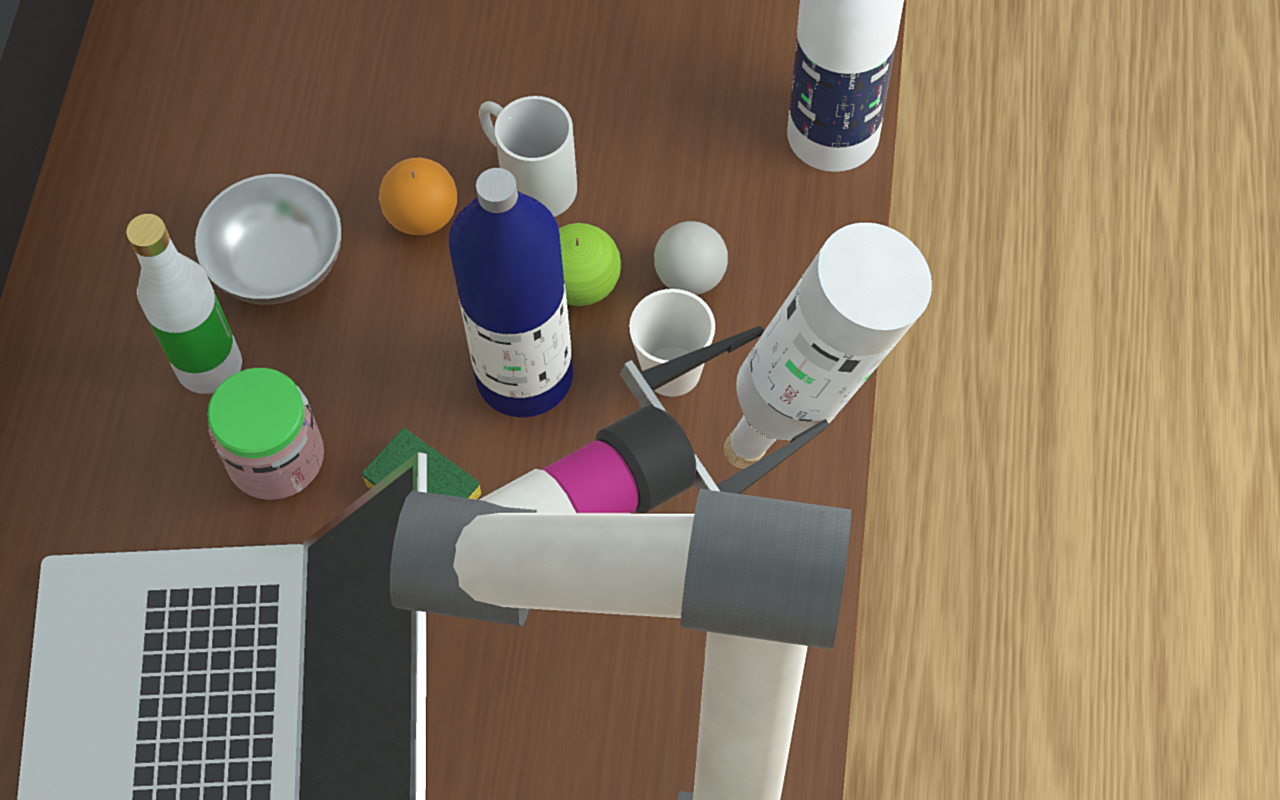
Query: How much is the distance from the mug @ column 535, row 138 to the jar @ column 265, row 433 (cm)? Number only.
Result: 40
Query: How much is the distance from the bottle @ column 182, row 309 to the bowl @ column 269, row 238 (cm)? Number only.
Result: 21
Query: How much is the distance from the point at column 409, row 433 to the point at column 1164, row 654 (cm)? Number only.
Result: 113
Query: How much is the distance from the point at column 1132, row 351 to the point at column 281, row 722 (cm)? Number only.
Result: 140
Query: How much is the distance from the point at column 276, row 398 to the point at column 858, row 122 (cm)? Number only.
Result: 58
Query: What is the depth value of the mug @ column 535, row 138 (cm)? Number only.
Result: 178
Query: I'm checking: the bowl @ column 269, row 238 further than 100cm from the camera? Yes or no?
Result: yes
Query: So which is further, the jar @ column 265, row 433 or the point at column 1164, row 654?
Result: point at column 1164, row 654
